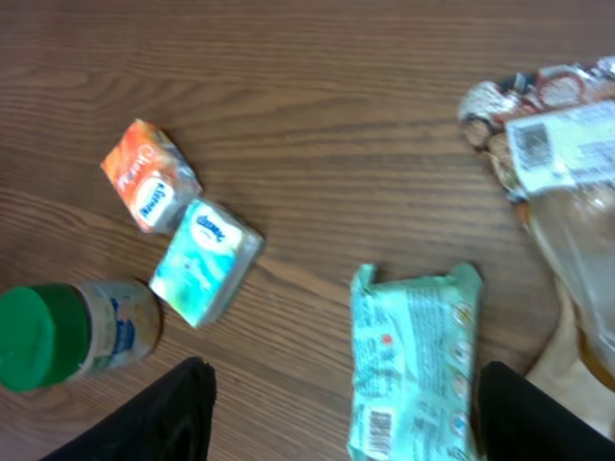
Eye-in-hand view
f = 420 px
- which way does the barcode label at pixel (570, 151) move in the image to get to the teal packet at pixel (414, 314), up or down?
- down
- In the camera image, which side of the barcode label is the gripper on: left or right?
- left
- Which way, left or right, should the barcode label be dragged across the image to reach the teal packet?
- left
